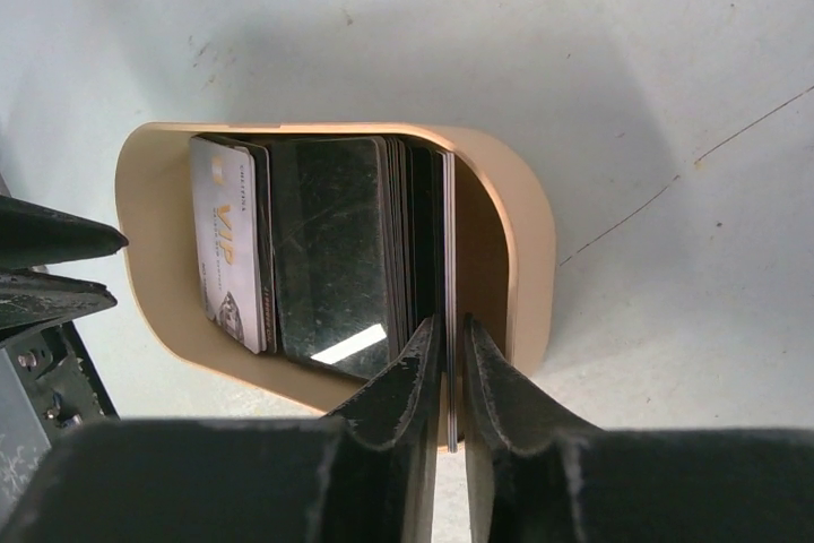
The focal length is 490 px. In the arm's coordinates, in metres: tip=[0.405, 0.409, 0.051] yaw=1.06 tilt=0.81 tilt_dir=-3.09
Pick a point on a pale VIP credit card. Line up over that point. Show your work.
Pale VIP credit card: at (221, 164)
Spot straight below the gripper: (497, 298)
Error right in the picture ≈ -0.111 m
Error up in the picture ≈ 0.048 m
Picture right, in the arm's axes = (cos(yaw), sin(yaw)) = (cos(1.06), sin(1.06)) = (0.489, 0.872)
Picture up, in the arm's axes = (-sin(yaw), cos(yaw)) = (-0.872, 0.489)
Move = error right × picture right + error up × picture up = -0.111 × (0.489, 0.872) + 0.048 × (-0.872, 0.489) = (-0.096, -0.073) m
New position = tip + move = (0.405, 0.409) + (-0.096, -0.073) = (0.309, 0.336) m
Length of the move = √((-0.096)² + (-0.073)²) = 0.121 m
Lined up to begin with (within 0.02 m)? 0.121 ≥ 0.02, so no
